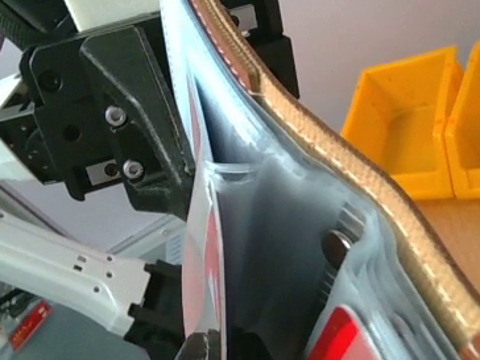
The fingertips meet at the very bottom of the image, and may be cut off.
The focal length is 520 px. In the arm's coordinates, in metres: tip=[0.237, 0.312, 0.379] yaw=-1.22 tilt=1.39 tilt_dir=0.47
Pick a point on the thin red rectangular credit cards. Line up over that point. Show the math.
Thin red rectangular credit cards: at (330, 350)
Going straight down, the gripper lands: below the picture
Error right in the picture ~ 0.022 m
Error up in the picture ~ -0.009 m (measured parallel to the ground, though from here the point appears above the landing spot)
Picture right, in the arm's axes = (cos(yaw), sin(yaw)) = (cos(-1.22), sin(-1.22)) = (0.344, -0.939)
Picture up, in the arm's axes = (-sin(yaw), cos(yaw)) = (0.939, 0.344)
Move = error right * picture right + error up * picture up = 0.022 * (0.344, -0.939) + (-0.009) * (0.939, 0.344) = (-0.001, -0.024) m
Goal = tip + move = (0.237, 0.312) + (-0.001, -0.024) = (0.236, 0.288) m
Distance to move = sqrt((-0.001)**2 + (-0.024)**2) = 0.024 m
Lined up to begin with (within 0.02 m)? 0.024 >= 0.02, so no
